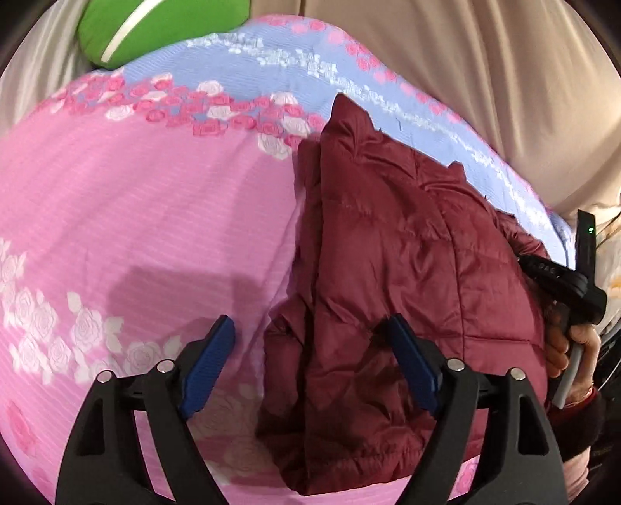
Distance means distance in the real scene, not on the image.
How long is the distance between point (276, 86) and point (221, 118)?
4.57 inches

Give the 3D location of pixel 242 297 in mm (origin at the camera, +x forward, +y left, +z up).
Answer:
(130, 38, -23)

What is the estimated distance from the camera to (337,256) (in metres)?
0.122

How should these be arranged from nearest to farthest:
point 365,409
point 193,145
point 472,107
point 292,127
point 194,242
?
point 365,409 < point 194,242 < point 193,145 < point 292,127 < point 472,107

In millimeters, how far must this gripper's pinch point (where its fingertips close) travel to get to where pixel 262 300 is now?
28

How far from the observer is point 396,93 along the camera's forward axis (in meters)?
0.391

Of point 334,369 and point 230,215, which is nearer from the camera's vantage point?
point 334,369

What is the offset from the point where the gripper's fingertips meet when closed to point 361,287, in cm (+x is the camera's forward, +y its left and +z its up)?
(-1.2, -2.7, 1.9)

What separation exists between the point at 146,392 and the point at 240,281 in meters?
0.087

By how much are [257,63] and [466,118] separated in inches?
19.40

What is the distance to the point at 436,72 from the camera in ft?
1.183

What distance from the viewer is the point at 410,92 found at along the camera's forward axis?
0.409 metres

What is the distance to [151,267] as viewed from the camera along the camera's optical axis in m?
0.120

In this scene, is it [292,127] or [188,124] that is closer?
[188,124]

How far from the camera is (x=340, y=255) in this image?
0.122m

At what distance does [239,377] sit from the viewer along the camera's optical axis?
108mm

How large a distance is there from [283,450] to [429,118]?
0.549 metres

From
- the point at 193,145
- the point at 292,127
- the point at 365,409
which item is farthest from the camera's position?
the point at 292,127

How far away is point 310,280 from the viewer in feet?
0.422

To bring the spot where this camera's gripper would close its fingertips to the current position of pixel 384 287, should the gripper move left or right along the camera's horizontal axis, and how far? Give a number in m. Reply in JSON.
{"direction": "right", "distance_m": 0.041}

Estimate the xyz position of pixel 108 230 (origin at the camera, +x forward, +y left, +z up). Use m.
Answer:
(0.118, 0.133, 0.016)

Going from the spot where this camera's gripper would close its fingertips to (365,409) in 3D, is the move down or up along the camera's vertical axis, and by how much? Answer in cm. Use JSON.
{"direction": "down", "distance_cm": 3.7}

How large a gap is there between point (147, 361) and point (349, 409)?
0.337 feet

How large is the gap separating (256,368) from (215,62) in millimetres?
404

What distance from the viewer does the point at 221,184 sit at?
0.168m

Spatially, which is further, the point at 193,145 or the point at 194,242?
the point at 193,145

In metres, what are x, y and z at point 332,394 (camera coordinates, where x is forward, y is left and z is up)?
(0.099, -0.011, -0.065)
